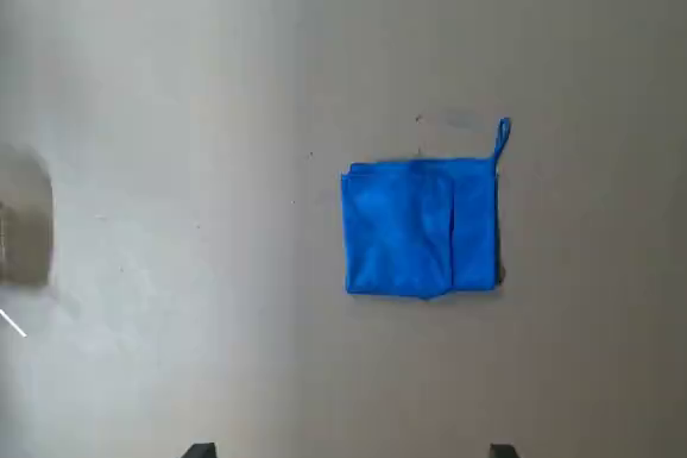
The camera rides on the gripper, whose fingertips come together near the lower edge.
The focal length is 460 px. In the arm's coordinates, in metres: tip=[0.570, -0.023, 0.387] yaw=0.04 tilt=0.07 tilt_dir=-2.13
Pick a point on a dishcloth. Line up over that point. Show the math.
Dishcloth: pixel (421, 227)
Going straight down, the gripper lands at: (388, 279)
Gap right in the picture: about 0.036 m
Gap up in the picture: about 0.058 m
Picture right, in the arm's axes = (cos(yaw), sin(yaw)) = (cos(0.04), sin(0.04)) = (0.999, 0.040)
Picture up, in the arm's axes = (-sin(yaw), cos(yaw)) = (-0.040, 0.999)
Move = gap right * picture right + gap up * picture up = 0.036 * (0.999, 0.040) + 0.058 * (-0.040, 0.999) = (0.034, 0.059) m
Goal = tip + move = (0.570, -0.023) + (0.034, 0.059) = (0.604, 0.036) m
Length of the move = sqrt(0.034^2 + 0.059^2) = 0.068 m
Lined up before the move (within 0.02 m)? 0.068 >= 0.02, so no
